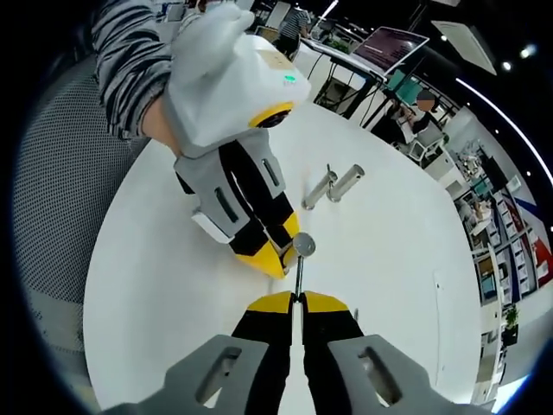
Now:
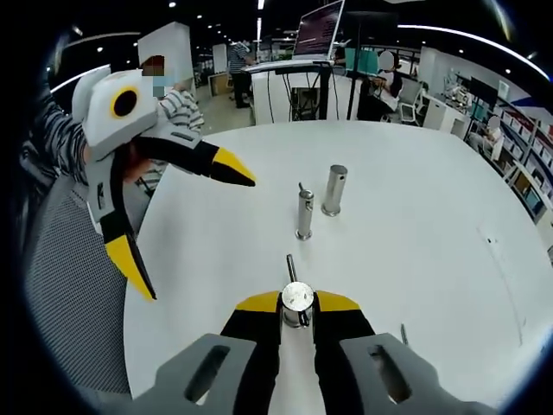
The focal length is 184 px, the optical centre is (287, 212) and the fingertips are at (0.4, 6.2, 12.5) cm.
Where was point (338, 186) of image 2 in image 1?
[351, 181]
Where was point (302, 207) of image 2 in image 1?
[323, 184]
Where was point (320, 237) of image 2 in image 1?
[319, 213]
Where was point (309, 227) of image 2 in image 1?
[316, 202]
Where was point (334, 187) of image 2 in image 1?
[348, 180]
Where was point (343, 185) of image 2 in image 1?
[355, 183]
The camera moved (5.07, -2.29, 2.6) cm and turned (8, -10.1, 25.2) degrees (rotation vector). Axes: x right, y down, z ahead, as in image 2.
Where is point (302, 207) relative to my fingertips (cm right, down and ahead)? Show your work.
Same point in image 1: (323, 184)
Lens distortion: small
Without the rotation = (323, 184) rotated by (-8, 10.1, -25.2) degrees = (346, 188)
Shift in x = 346 - 302 = 44 px
Pixels from centre = 346 - 287 = 59 px
Depth = (focal length * move right - pixels from centre * move ahead) / shift = (184 * 5.07 - 59 * 2.6) / 44 = (932.88 - 153.4) / 44 = 779.48 / 44 = 17.7 cm
Right of the camera = (x - centre x) * depth / focal length = (302 - 287) * 17.7 / 184 = 1.4 cm
Down from the camera = (y - centre y) * depth / focal length = (207 - 212) * 17.7 / 184 = -0.5 cm
From the fingertips = (right, down, depth) - fingertips = (1.4, -0.5, 17.7) - (0.4, 6.2, 12.5) = (1.0, -6.7, 5.2) cm
Is that point where the fingertips would close? no
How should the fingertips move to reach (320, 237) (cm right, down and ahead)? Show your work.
Same point in image 1: (319, 213)
Lens distortion: small
Without the rotation = (319, 213) rotated by (-8, 10.1, -25.2) degrees = (356, 217)
Shift in x = 356 - 320 = 36 px
Pixels from centre = 356 - 287 = 69 px
Depth = (focal length * move right - pixels from centre * move ahead) / shift = (184 * 5.07 - 69 * 2.6) / 36 = (932.88 - 179.4) / 36 = 753.48 / 36 = 20.9 cm
Right of the camera: about 3.9 cm
Down from the camera: about 2.9 cm
From the fingertips = (right, down, depth) - fingertips = (3.9, 2.9, 20.9) - (0.4, 6.2, 12.5) = (3.5, -3.3, 8.4) cm
Is that point where the fingertips would close? no
